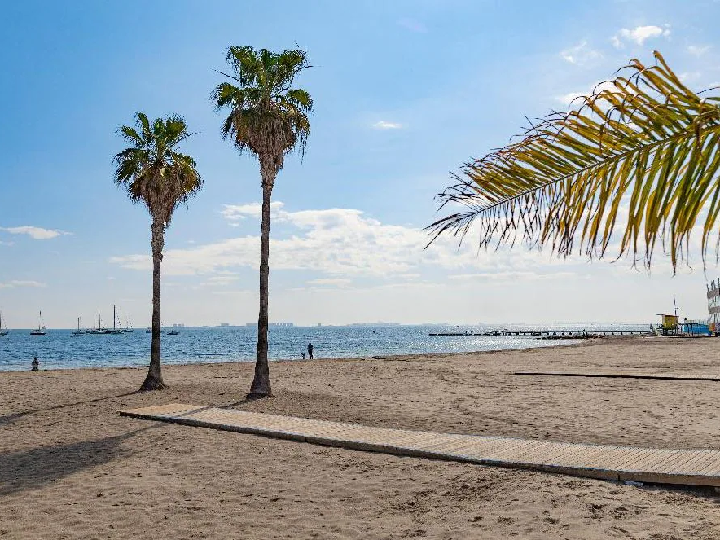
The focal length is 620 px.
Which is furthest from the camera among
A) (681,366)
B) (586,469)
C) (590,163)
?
(681,366)

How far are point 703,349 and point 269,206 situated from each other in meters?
39.4

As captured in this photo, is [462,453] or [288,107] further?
[288,107]

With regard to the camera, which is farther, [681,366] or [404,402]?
[681,366]

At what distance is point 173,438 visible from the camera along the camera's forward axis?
1323cm

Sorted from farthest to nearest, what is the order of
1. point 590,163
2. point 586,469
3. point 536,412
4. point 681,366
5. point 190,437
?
point 681,366, point 536,412, point 190,437, point 586,469, point 590,163

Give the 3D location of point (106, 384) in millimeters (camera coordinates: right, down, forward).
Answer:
(-10798, 4852, 26372)

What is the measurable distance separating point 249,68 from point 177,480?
14625 millimetres

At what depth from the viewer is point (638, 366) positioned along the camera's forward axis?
32.8m

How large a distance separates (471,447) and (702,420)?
266 inches

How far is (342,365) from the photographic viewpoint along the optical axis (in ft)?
129

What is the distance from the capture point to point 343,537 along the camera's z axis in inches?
290

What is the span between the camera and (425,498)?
877cm

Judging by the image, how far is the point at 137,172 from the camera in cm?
2260

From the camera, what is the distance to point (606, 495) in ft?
27.8

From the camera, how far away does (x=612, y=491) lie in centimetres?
864

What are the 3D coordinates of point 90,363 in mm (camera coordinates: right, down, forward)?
(-28767, 10008, 66199)

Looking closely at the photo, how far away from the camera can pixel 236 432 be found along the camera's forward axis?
13761mm

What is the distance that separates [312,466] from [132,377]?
22097mm

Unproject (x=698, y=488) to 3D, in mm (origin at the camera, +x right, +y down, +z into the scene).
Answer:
(4688, 3025, 8675)

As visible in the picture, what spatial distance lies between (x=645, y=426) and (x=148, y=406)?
43.4ft

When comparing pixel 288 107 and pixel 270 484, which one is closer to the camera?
pixel 270 484

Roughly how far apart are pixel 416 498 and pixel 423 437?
369 centimetres
